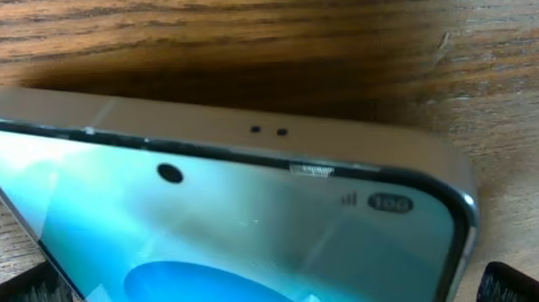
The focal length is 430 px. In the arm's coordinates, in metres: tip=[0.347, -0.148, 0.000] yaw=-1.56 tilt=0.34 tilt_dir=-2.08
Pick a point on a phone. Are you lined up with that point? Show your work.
Phone: at (254, 236)
Spot straight below the gripper: (275, 283)
Error right in the picture ≈ -0.008 m
Error up in the picture ≈ 0.031 m
Picture right, in the arm's axes = (cos(yaw), sin(yaw)) = (cos(-1.56), sin(-1.56)) = (0.011, -1.000)
Picture up, in the arm's axes = (-sin(yaw), cos(yaw)) = (1.000, 0.011)
Move = error right × picture right + error up × picture up = -0.008 × (0.011, -1.000) + 0.031 × (1.000, 0.011) = (0.031, 0.008) m
Goal = tip + move = (0.347, -0.148) + (0.031, 0.008) = (0.378, -0.140) m
Length of the move = √(0.031² + 0.008²) = 0.032 m
Lined up (within 0.02 m)? 0.032 ≥ 0.02, so no
